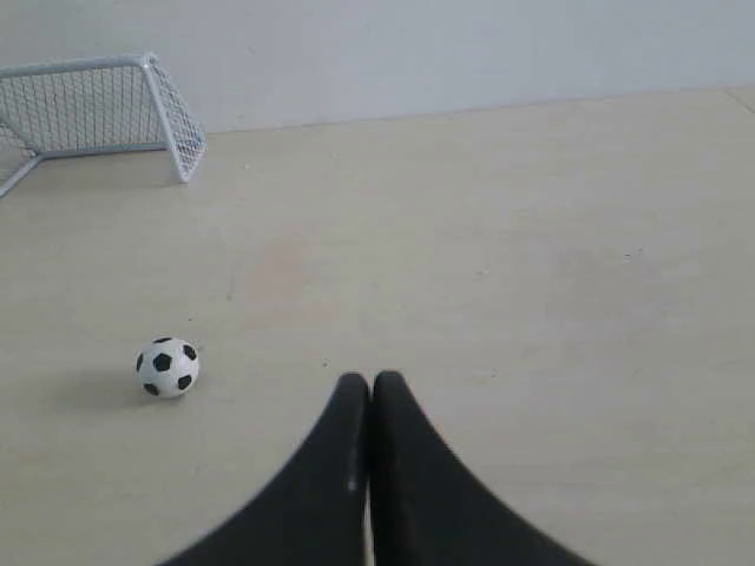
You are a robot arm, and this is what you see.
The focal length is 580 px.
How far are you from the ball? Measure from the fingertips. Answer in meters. 0.252m
